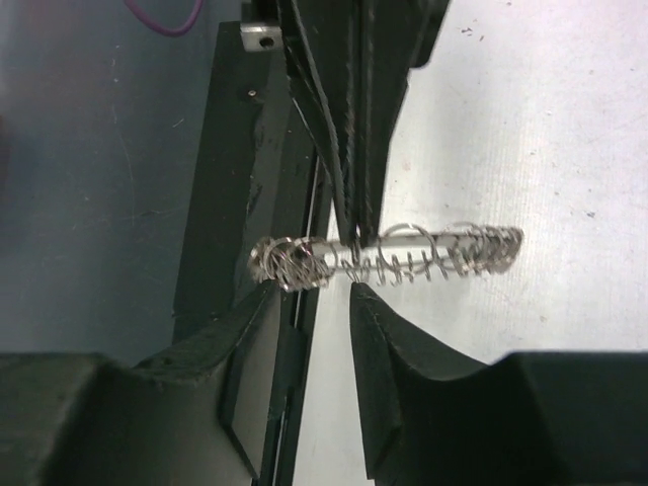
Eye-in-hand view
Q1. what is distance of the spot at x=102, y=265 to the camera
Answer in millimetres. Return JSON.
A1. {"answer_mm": 458}

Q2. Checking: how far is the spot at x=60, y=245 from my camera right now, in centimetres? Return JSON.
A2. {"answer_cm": 48}

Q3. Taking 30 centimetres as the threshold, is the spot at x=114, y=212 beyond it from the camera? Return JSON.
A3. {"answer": true}

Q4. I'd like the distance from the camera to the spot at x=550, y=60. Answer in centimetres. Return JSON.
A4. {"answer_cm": 35}

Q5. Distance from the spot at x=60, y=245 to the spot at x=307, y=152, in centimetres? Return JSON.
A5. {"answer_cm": 33}

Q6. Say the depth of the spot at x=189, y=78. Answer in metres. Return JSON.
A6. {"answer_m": 0.45}

